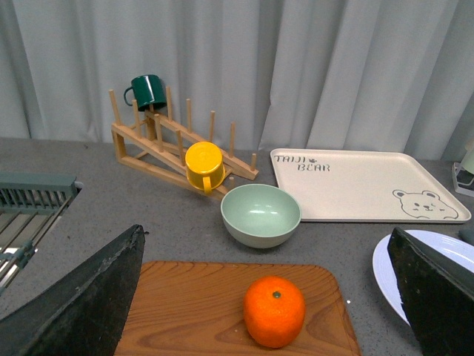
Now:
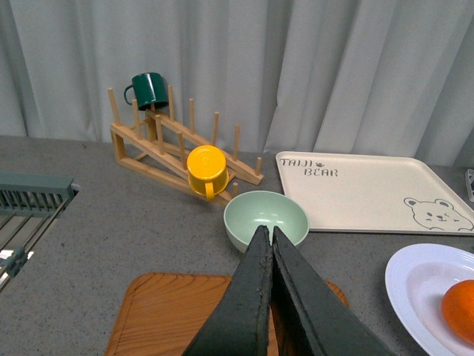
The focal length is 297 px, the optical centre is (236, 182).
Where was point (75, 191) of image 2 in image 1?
[79, 189]
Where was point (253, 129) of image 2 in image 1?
[248, 127]
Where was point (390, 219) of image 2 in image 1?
[379, 209]
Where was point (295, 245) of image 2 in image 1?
[288, 233]
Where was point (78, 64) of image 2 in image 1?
[80, 67]
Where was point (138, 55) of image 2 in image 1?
[137, 58]
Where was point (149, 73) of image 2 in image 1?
[148, 75]
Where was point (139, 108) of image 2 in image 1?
[139, 109]
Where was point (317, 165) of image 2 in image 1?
[310, 160]
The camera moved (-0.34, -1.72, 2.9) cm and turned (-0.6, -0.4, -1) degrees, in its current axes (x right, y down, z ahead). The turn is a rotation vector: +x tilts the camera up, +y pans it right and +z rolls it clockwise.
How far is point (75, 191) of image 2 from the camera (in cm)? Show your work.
Same point in image 1: (79, 189)
Lens distortion: small
With the camera's turn undone = (79, 189) rotated by (0.6, 0.4, 1) degrees = (82, 183)
Disparity in y = 183 − 191 = -8 px, too small to triangulate
Depth by eye ≈ 61.0 cm
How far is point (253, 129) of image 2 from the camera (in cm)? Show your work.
Same point in image 1: (248, 127)
Lens distortion: small
With the camera's turn undone = (248, 127) rotated by (0.6, 0.4, 1) degrees = (251, 124)
Disparity in y = 124 − 129 = -5 px, too small to triangulate
Depth by eye ≈ 71.6 cm
